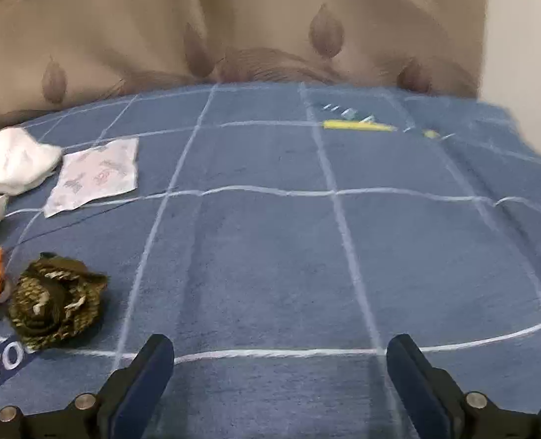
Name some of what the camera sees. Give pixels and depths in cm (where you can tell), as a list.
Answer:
- patterned beige curtain [232, 9]: 35.6 cm
- white sock [20, 159]
- flat white printed packet [96, 177]: 22.1 cm
- blue checked cloth [331, 266]: 16.6 cm

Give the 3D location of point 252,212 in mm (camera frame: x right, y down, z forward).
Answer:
(-12, -4, 201)

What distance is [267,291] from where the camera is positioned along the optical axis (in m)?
0.152

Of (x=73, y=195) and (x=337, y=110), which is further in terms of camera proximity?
(x=337, y=110)

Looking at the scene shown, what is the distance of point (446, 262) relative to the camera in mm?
166

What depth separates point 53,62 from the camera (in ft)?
1.194

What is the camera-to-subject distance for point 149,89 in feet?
1.403

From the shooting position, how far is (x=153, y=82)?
42.3 centimetres

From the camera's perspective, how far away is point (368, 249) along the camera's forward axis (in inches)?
6.93

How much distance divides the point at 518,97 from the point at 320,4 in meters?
0.417

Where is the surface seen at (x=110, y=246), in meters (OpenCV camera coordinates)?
(-0.103, 0.015, 0.178)

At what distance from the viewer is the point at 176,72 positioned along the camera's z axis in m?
0.418

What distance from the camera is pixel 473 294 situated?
0.146 m

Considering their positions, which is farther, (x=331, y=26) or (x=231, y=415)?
(x=331, y=26)

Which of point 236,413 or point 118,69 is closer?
point 236,413

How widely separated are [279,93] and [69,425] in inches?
15.92

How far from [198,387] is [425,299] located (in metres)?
0.124

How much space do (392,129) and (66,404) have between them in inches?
14.35
